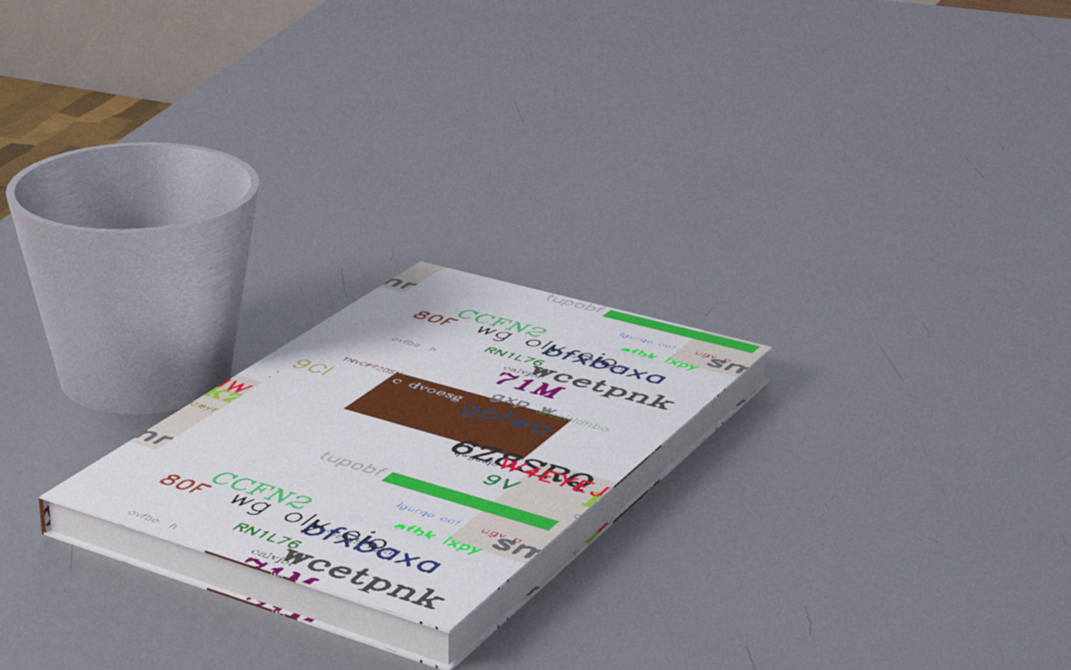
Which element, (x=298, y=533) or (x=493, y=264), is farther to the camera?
(x=493, y=264)

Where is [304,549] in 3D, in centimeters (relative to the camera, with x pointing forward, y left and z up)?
(70.5, 7.3, -6.8)

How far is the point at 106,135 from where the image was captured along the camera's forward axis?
3491 millimetres

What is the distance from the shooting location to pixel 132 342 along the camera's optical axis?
803 millimetres

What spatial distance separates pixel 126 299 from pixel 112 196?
0.262 ft

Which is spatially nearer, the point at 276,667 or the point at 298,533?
the point at 276,667

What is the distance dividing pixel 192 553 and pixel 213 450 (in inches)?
2.43

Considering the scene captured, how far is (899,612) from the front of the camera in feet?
2.311

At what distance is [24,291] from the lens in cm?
92.1

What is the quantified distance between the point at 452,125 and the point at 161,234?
354mm

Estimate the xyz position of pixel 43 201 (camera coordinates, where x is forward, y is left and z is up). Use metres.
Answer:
(0.837, 0.185, 0.050)

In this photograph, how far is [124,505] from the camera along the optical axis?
72.9 cm

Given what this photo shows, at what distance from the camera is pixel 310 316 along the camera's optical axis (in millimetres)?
903

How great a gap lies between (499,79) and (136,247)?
432 mm

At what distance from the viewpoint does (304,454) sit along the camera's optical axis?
2.505ft

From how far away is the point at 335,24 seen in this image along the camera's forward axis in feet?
4.157

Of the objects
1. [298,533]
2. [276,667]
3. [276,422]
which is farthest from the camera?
[276,422]
